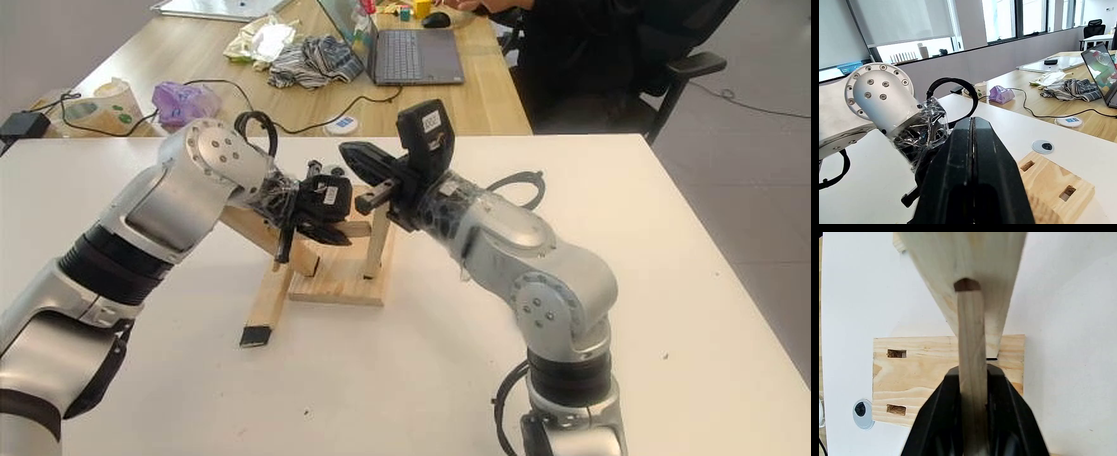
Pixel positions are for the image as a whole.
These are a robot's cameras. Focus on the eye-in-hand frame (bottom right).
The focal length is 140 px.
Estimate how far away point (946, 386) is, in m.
0.067
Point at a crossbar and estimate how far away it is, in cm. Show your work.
Location: (972, 339)
Edges: (958, 368), (986, 366)
Span in pixels = sqrt((986 - 958)^2 + (368 - 366)^2) = 28 px
Physical span: about 1.2 cm
Distance from the camera = focal length * physical span / span in pixels = 140 * 1.2 / 28 = 6.0 cm
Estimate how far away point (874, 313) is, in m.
0.262
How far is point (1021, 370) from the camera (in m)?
0.148
